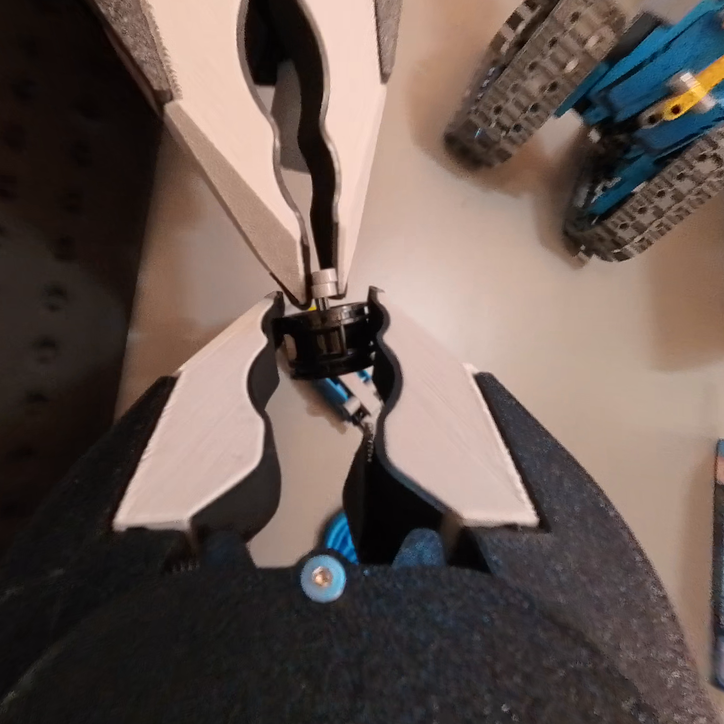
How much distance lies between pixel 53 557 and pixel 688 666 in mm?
87

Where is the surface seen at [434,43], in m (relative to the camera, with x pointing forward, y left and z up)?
(0.254, -0.048, 0.221)

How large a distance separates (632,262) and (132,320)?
37.0 cm

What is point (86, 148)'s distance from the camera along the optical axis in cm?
14.8

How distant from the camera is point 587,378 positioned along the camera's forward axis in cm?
30.1

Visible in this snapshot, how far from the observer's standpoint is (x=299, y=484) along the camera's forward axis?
20.5cm

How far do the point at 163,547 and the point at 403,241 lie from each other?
0.709 ft

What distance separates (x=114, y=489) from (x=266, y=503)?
0.028 metres

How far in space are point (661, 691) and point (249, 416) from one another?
7.2 cm

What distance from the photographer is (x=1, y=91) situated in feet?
0.442

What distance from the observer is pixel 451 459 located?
76mm

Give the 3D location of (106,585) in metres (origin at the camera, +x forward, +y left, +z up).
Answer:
(0.053, 0.037, -0.032)

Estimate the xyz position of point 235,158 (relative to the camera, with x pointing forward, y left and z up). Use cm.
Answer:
(9.2, 3.3, 5.3)

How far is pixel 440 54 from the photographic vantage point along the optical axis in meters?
0.255

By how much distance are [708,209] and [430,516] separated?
46.6 cm

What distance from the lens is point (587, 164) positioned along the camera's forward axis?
12.13 inches

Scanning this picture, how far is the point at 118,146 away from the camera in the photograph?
0.508 ft

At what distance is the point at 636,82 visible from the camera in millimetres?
202
